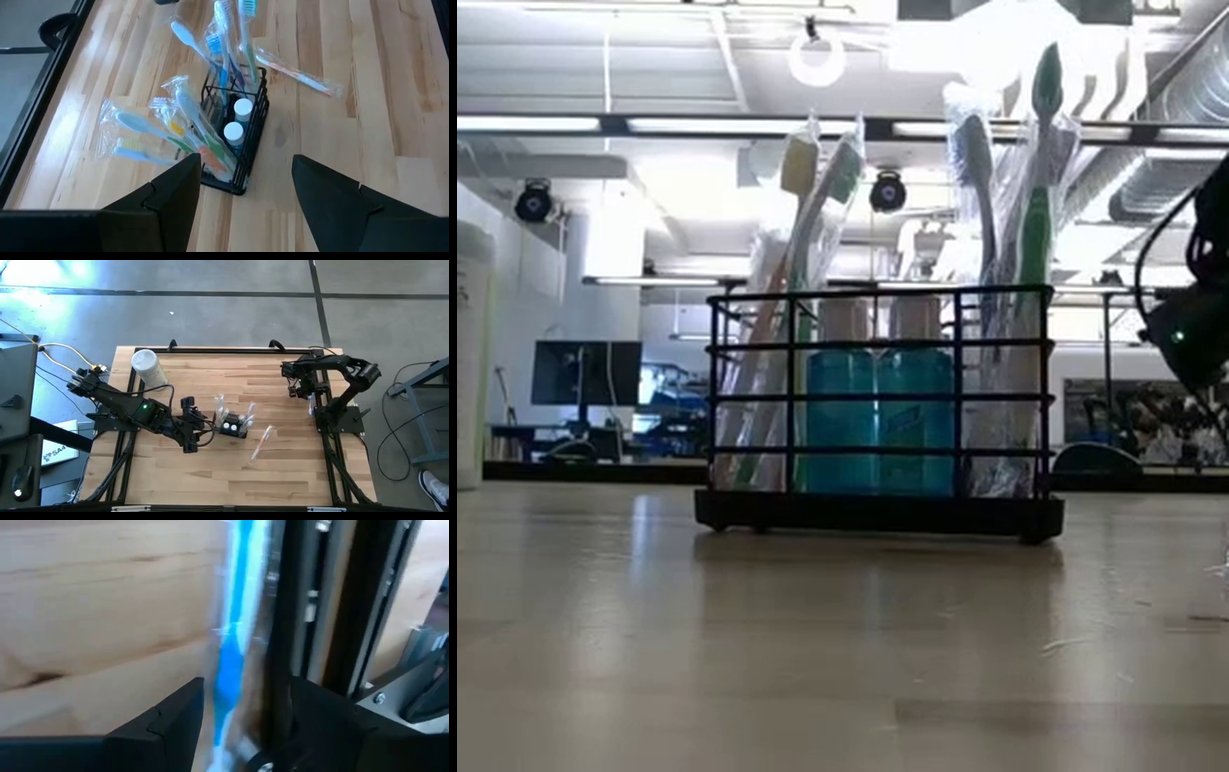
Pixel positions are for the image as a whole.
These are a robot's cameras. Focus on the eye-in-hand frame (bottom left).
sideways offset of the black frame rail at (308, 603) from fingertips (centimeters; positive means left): -2.1
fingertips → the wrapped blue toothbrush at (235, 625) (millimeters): 33
